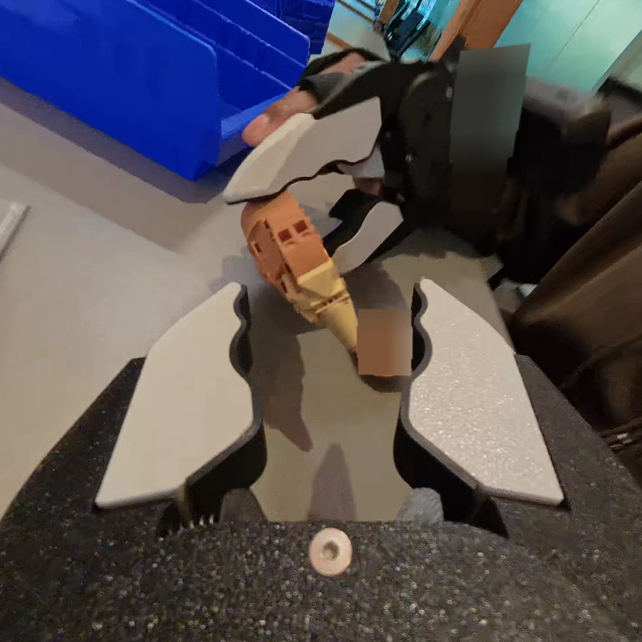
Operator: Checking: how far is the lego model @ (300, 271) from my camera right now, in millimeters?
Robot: About 145 mm
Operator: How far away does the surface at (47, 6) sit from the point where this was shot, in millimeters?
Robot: About 230 mm
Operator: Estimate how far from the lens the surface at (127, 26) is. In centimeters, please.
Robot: About 22.3 cm
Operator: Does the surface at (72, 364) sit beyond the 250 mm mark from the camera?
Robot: Nope
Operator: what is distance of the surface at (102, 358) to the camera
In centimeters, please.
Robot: About 17.7 cm
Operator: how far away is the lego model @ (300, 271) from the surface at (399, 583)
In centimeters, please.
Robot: About 11.3 cm
